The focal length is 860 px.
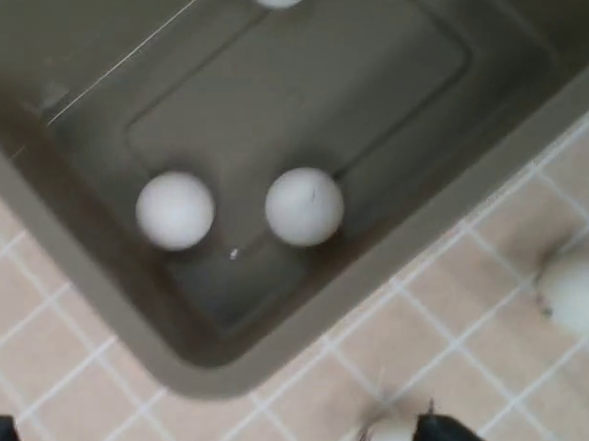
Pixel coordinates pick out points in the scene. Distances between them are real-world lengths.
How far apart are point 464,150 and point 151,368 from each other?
20.8 cm

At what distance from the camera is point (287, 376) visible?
1.440ft

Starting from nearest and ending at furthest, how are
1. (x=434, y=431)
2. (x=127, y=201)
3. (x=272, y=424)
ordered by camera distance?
(x=434, y=431) → (x=272, y=424) → (x=127, y=201)

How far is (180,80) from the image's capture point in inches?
18.91

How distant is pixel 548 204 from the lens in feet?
1.52

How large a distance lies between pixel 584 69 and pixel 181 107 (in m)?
0.20

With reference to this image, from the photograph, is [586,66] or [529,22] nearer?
[586,66]

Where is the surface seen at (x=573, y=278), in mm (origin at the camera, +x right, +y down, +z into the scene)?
(128, 28, 417)

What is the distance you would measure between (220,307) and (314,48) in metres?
0.15

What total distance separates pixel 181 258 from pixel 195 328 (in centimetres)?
4.4

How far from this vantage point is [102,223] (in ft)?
1.45

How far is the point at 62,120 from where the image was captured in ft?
1.55

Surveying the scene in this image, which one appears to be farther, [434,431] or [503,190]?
[503,190]

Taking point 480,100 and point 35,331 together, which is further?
point 480,100

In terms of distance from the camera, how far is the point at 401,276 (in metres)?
0.45

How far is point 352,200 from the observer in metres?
0.46

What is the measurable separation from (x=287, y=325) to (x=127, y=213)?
0.14 m

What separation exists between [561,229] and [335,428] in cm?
15.4

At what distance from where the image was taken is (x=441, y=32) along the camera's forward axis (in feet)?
1.60

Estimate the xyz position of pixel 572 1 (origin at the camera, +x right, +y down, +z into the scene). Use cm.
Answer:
(13.8, -10.9, 45.8)

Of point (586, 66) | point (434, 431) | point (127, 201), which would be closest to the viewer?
point (434, 431)

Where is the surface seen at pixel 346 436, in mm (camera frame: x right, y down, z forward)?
(26, 109, 431)

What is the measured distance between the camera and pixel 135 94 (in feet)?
1.57
